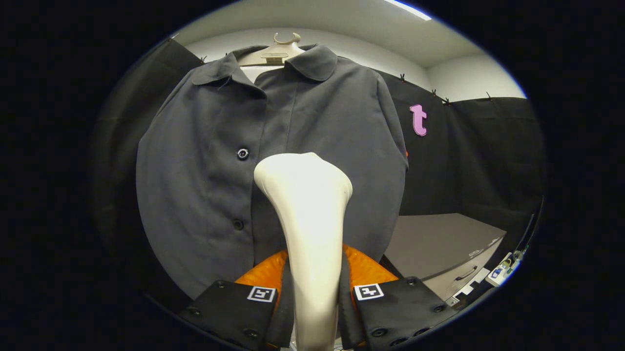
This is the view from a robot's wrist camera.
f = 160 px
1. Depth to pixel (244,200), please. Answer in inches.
7.3in
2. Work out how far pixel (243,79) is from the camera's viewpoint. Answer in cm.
17.1cm
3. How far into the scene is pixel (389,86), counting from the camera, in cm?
94.1cm
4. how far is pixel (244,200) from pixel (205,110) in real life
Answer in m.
0.173m
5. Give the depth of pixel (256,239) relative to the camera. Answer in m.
0.190m
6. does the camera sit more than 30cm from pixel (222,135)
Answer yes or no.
no
